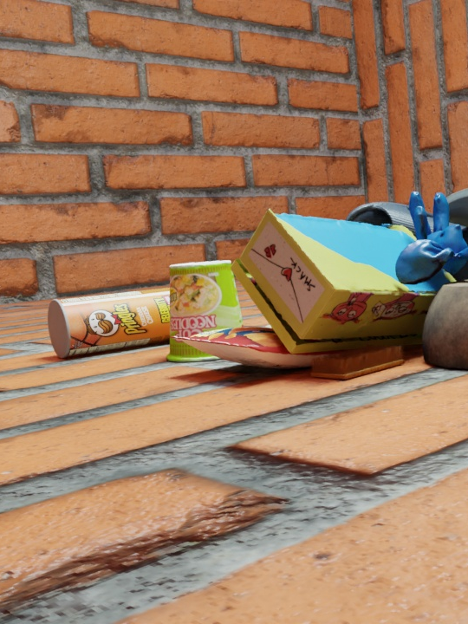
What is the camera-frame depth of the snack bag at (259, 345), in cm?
78.4
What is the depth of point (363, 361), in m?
0.74
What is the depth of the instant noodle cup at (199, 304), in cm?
91.6
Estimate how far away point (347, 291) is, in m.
0.76
